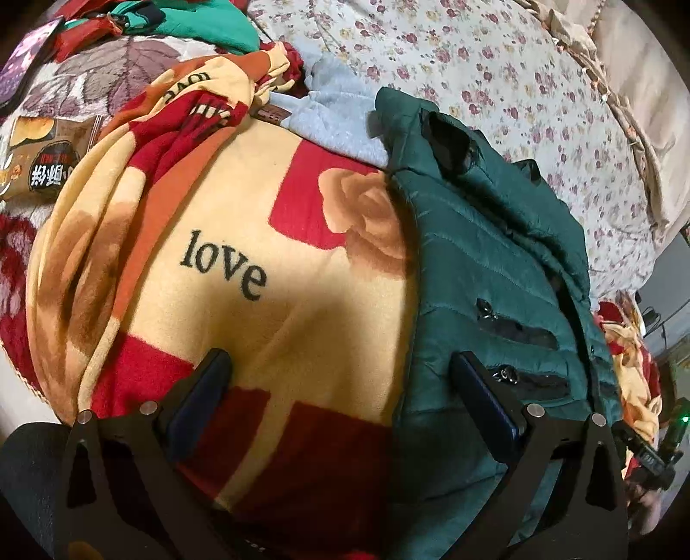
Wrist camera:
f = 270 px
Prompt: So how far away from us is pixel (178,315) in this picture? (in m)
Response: 0.107 meters.

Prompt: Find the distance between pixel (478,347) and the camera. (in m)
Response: 0.126 meters.

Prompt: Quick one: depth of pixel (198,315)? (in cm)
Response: 11.1 centimeters.

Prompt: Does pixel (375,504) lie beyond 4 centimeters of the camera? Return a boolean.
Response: True

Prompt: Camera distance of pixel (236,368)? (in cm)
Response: 10.8 centimeters.

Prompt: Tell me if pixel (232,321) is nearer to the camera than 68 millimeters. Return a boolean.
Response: False

